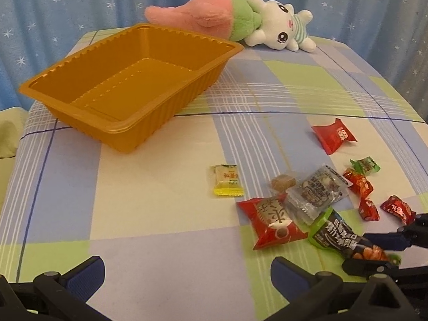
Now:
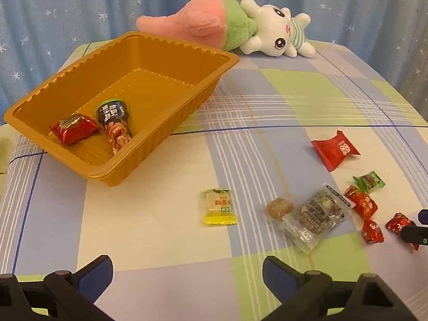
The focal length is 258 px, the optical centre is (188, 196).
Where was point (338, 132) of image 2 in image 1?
[337, 119]
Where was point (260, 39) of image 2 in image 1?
[264, 33]
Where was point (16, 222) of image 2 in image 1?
[28, 193]
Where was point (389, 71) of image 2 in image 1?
[387, 69]
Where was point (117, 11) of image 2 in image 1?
[125, 0]
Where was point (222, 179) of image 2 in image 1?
[229, 156]
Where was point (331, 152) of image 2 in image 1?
[330, 137]
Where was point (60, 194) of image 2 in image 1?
[73, 166]
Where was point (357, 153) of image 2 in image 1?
[354, 139]
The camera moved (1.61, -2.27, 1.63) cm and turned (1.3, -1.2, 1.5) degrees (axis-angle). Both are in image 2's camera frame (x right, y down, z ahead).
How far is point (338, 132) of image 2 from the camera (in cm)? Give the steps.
Match in image 1: (337, 119)
Lens distortion: too large to triangulate
Depth ≈ 30.1 cm
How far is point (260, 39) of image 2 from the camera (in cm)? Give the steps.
Match in image 1: (264, 33)
Lens distortion: too large to triangulate
Depth ≈ 44.1 cm
